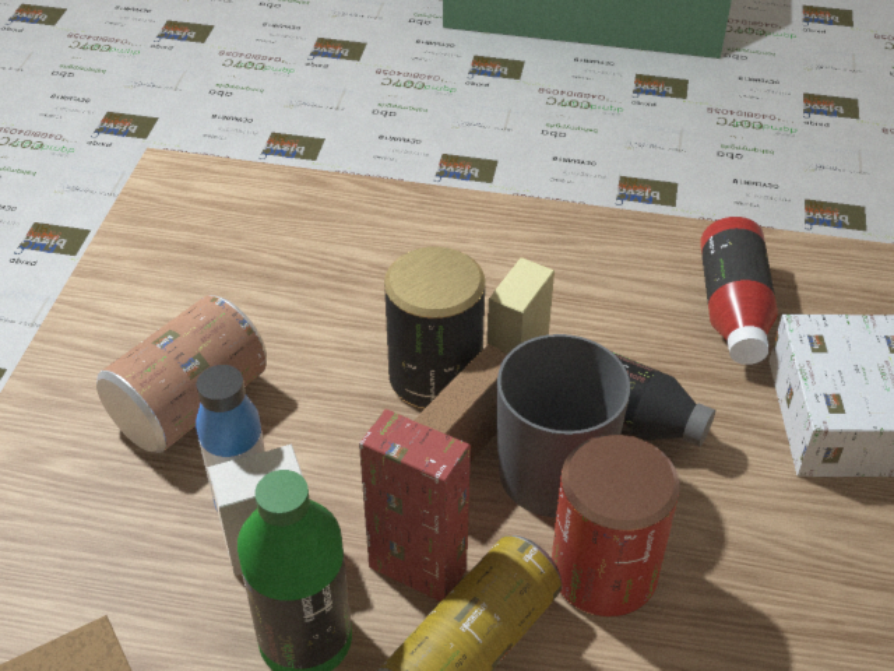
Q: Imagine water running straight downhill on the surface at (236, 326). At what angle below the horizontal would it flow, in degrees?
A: 33
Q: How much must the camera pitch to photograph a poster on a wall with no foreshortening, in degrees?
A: 46
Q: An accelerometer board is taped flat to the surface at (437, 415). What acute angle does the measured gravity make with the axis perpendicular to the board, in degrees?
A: 0
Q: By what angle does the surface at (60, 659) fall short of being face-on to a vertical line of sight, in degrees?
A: 0
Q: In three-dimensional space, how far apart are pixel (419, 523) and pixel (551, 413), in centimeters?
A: 18
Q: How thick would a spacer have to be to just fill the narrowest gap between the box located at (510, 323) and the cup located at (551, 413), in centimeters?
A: 4
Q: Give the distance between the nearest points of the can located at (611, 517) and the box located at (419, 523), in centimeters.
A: 6
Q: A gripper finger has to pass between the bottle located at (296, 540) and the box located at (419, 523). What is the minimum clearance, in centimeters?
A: 4
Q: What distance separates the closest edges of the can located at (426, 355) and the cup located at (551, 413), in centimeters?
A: 5
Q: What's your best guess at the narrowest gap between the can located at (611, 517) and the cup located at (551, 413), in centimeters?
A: 1
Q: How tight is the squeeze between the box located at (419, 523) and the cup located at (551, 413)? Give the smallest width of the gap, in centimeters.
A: 6
